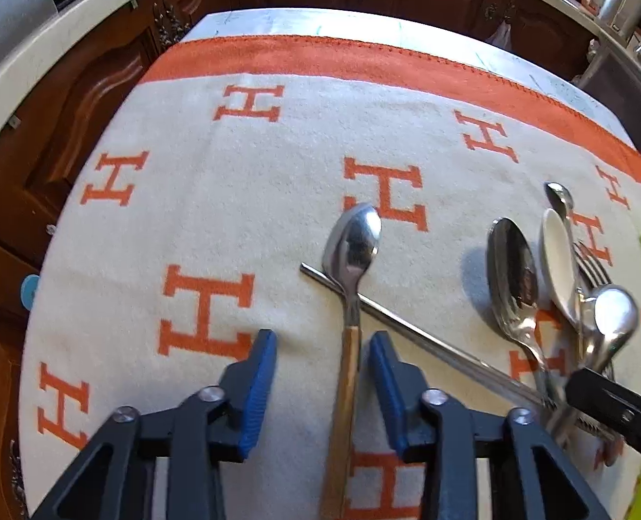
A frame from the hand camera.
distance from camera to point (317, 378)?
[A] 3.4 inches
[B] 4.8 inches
[B] 4.8 inches
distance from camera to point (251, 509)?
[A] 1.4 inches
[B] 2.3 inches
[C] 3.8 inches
[C] 3.8 inches
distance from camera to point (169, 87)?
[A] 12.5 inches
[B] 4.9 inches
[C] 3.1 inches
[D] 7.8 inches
[D] 7.8 inches
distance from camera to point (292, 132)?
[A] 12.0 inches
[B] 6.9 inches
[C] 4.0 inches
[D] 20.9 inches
[B] 6.9 inches
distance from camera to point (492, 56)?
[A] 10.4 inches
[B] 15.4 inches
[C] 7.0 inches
[A] 10.4 inches
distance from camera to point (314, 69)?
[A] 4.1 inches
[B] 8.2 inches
[B] 8.2 inches
